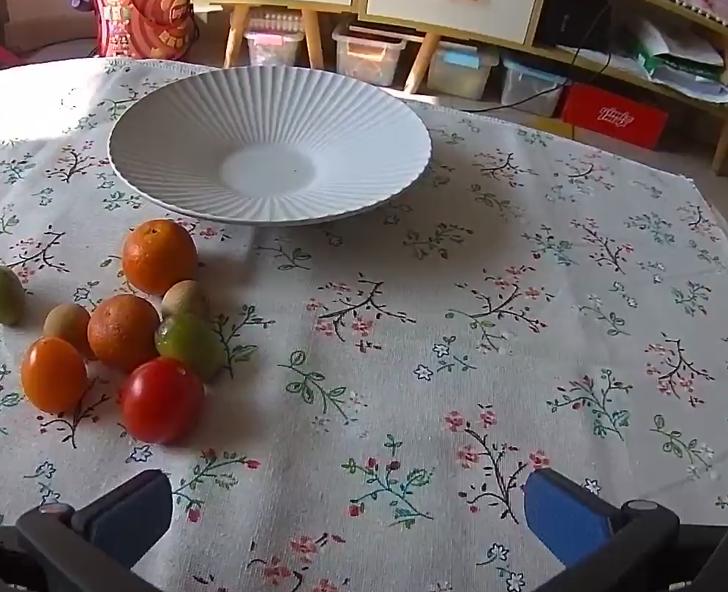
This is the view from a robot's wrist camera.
more remote of the red tomato at pixel (161, 401) and point (373, 287): point (373, 287)
measured distance point (347, 199) to the white ribbed plate at pixel (272, 158) (m): 0.10
farther from camera (the pale tablecloth at pixel (497, 363) vs the white ribbed plate at pixel (272, 158)): white ribbed plate
